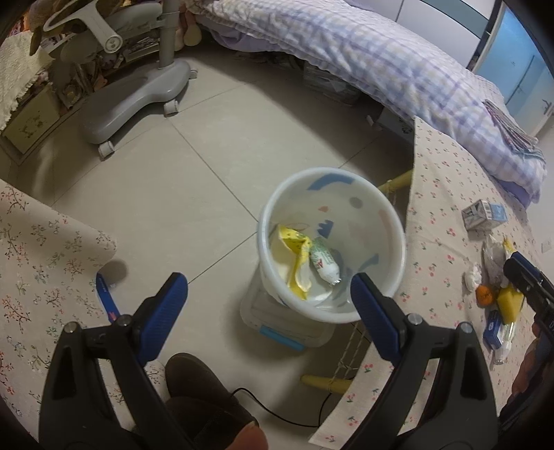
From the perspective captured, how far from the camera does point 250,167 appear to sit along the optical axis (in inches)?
24.72

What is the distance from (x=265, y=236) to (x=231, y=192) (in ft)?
1.308

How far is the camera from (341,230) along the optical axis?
13.94 inches

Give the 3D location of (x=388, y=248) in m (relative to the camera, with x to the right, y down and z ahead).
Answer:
(0.159, 0.040, 0.250)

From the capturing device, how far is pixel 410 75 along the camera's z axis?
1.220ft

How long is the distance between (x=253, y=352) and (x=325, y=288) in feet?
0.761

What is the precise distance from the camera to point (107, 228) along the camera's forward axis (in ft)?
1.653

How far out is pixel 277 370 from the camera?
1.324 ft

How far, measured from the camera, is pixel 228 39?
77.5 centimetres

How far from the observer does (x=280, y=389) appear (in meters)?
0.383

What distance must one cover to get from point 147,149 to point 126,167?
0.100 m

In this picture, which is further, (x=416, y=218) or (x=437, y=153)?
(x=437, y=153)

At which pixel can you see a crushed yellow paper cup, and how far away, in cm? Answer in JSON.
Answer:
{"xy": [294, 256], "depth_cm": 32.7}

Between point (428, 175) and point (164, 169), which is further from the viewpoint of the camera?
point (164, 169)

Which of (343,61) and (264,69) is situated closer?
(343,61)

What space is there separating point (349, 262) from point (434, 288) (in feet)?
0.566

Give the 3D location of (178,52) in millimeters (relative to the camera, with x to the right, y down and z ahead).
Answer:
(-603, -1103, 1003)

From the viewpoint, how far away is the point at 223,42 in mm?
812

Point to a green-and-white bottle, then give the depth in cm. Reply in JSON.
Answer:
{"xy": [323, 259], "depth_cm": 35.9}
